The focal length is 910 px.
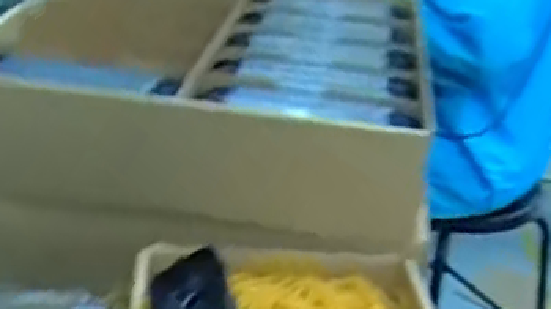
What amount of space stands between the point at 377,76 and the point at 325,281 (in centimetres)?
19.8

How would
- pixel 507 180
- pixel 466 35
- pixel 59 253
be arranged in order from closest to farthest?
pixel 59 253 < pixel 466 35 < pixel 507 180

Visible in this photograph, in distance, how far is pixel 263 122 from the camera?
0.60m

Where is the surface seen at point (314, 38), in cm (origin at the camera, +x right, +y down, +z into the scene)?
(3.4, -10.1, 79.0)

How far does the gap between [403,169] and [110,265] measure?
244 millimetres

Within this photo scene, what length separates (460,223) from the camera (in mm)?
1505

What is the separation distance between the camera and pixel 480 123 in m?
1.43

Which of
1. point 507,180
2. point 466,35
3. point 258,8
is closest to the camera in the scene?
point 258,8

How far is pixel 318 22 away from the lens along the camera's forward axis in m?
0.84

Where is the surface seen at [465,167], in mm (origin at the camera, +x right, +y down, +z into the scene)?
(296, 21, 1404)

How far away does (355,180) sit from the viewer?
0.61m

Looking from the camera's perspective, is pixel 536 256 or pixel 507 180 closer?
pixel 507 180

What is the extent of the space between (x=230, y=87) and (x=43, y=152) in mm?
145

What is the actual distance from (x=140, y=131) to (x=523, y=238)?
1.46 metres

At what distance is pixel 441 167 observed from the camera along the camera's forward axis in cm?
141.0

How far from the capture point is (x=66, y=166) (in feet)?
2.17

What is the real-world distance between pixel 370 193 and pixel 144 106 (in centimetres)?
16.5

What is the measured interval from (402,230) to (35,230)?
0.914 feet

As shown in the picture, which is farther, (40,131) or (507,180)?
(507,180)

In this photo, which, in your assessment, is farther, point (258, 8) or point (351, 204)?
point (258, 8)

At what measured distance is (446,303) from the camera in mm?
2048

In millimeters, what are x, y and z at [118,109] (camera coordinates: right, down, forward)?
(-107, -31, 621)

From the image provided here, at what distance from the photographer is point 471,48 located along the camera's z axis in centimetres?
128.9
